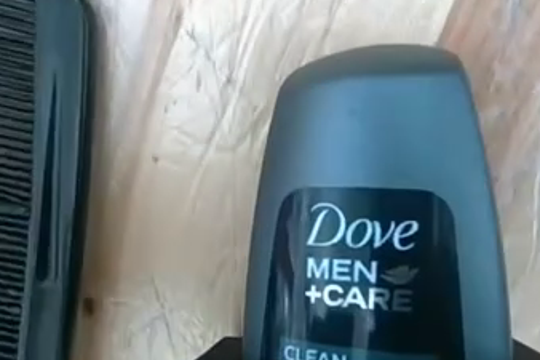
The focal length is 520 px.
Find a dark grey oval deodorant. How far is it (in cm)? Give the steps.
Pixel: (379, 359)
Edge pixels: (248, 292), (505, 292)
Apparent span = 505 - 248 = 257 px
Actual span ≈ 4.1 cm
Depth = focal length × actual span / apparent span = 520 × 4.1 / 257 = 8.3 cm
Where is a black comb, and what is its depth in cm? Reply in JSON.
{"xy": [3, 119], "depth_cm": 8.8}
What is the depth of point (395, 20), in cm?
8.6
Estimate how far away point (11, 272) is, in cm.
9.6
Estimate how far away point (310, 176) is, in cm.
8.0
